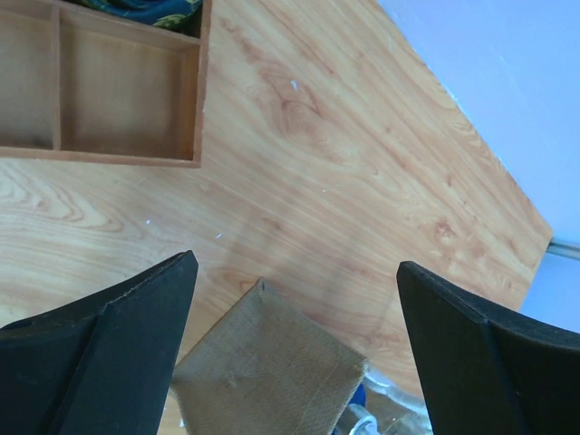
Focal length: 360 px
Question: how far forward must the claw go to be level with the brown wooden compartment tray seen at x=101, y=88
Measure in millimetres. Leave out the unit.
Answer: 151

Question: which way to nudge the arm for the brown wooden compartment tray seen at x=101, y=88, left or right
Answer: left

